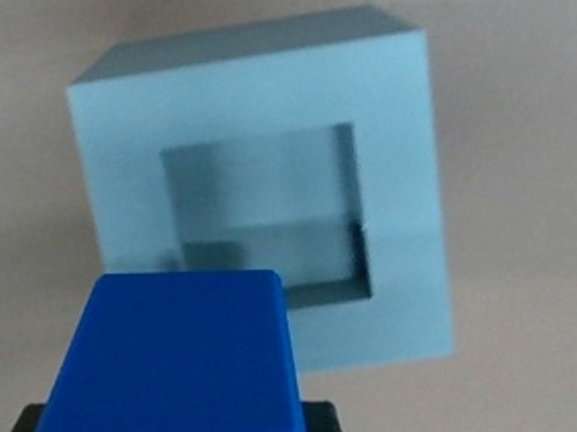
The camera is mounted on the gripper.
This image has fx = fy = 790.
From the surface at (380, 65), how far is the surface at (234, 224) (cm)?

5.9

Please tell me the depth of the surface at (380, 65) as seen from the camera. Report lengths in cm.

19.5

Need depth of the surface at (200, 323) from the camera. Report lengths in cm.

17.0

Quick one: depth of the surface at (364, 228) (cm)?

21.1

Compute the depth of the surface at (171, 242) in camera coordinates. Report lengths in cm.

20.7

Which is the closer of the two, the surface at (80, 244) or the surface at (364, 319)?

surface at (364, 319)

